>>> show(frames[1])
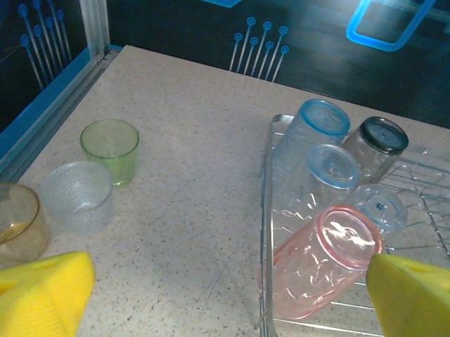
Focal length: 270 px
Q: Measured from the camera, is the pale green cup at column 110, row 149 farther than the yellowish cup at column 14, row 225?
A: Yes
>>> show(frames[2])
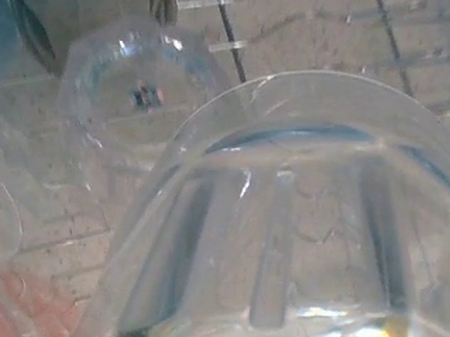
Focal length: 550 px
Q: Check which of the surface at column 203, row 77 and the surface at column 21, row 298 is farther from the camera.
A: The surface at column 21, row 298
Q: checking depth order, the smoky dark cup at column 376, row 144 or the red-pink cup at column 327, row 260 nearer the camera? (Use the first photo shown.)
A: The red-pink cup
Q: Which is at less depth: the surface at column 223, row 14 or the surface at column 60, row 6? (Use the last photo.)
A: The surface at column 60, row 6
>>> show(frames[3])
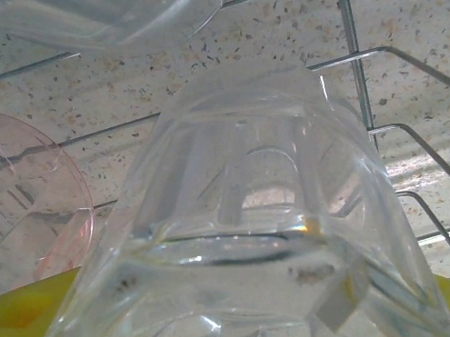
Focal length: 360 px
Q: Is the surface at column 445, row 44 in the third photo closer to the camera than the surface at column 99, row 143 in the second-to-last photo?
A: Yes
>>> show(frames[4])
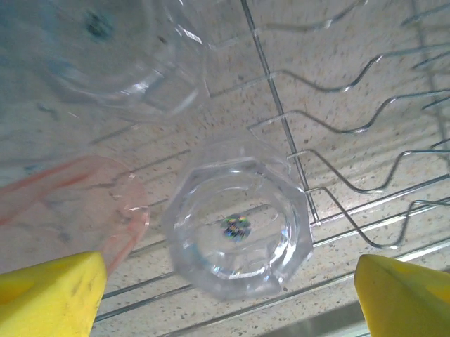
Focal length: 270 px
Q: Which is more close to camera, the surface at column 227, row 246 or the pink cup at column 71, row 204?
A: The surface at column 227, row 246
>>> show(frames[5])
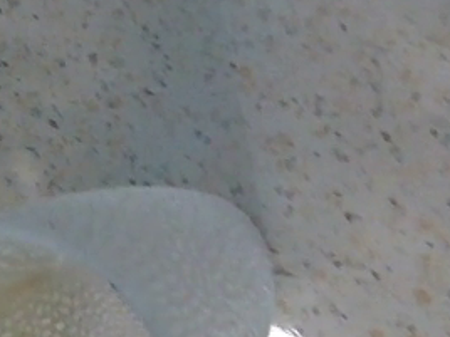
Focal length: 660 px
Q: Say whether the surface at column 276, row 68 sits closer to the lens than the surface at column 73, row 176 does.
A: Yes
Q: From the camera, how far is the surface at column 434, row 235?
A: 16.7 cm
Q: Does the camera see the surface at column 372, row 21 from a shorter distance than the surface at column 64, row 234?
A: No
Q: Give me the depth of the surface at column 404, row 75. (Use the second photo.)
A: 38.6 cm
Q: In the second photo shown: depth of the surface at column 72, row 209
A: 31.8 cm
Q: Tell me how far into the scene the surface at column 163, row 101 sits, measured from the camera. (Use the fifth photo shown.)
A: 18.8 cm
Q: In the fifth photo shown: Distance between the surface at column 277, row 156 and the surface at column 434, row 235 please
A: 4.7 cm
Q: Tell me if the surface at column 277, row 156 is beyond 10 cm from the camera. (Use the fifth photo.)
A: Yes
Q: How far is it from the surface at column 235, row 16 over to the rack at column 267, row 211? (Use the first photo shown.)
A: 47.2 cm
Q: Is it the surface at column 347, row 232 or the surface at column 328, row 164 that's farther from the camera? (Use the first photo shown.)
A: The surface at column 328, row 164
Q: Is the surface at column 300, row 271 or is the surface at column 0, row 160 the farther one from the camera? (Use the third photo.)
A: The surface at column 0, row 160
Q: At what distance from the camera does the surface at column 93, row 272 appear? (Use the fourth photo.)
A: 8.7 cm
